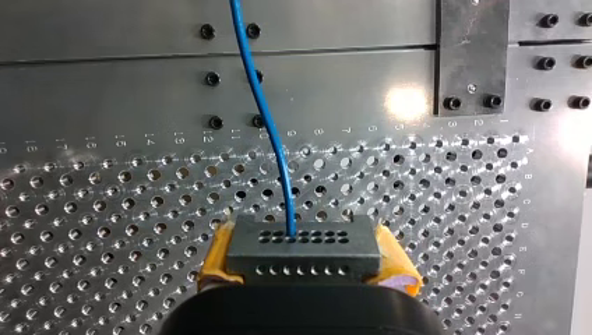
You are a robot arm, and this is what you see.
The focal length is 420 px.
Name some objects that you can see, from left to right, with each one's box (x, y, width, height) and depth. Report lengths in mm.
dark metal plate: [0, 0, 436, 63]; 277 mm
black bolt: [200, 24, 15, 16]; 284 mm
black bolt: [204, 71, 17, 16]; 291 mm
black bolt: [208, 116, 15, 14]; 299 mm
black bolt: [246, 22, 15, 17]; 287 mm
black bolt: [251, 114, 13, 14]; 300 mm
dark metal plate: [437, 0, 73, 116]; 297 mm
black bolt: [444, 96, 18, 14]; 306 mm
black bolt: [484, 95, 19, 14]; 304 mm
black bolt: [532, 99, 21, 13]; 309 mm
black bolt: [536, 57, 20, 14]; 304 mm
black bolt: [539, 14, 19, 14]; 302 mm

